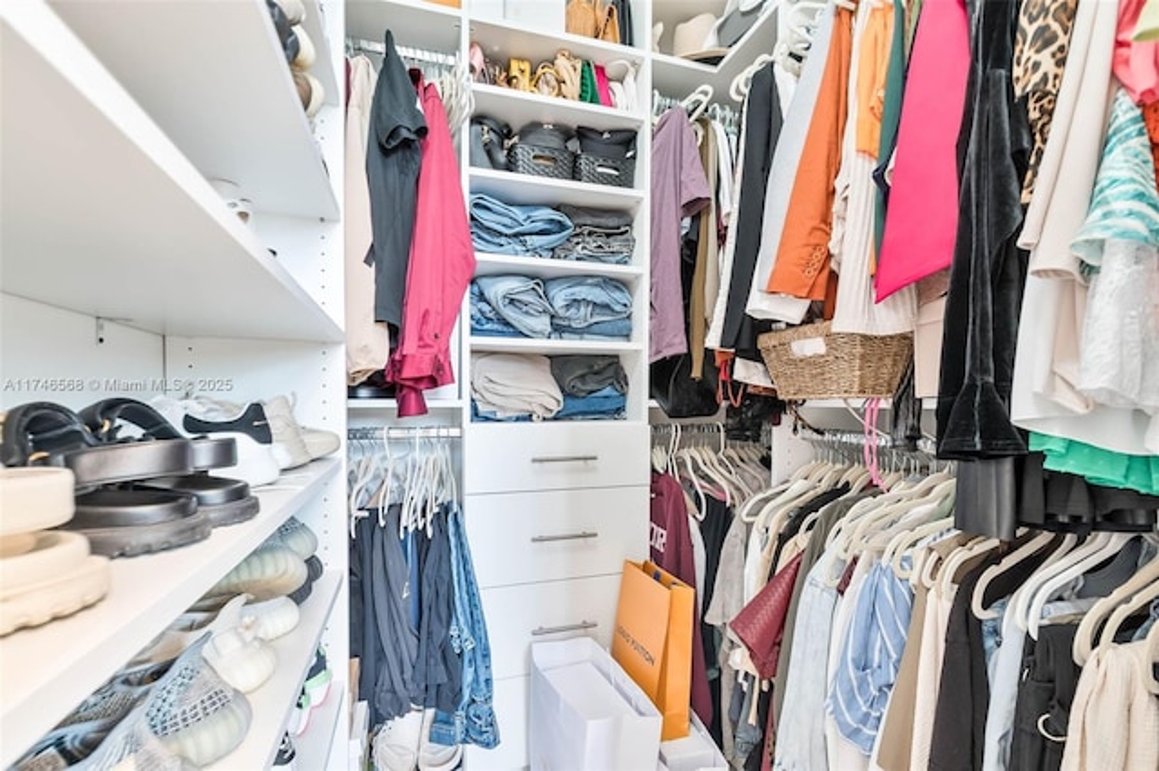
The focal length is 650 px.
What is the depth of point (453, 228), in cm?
166.3
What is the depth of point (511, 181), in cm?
184.4
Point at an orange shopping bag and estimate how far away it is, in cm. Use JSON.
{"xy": [656, 639], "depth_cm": 168.9}
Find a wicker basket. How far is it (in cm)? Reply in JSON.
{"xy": [833, 362], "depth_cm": 139.3}
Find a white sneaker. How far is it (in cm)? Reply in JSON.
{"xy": [229, 426], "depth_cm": 97.7}
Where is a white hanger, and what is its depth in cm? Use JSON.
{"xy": [1071, 574], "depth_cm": 106.7}
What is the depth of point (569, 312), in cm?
194.7
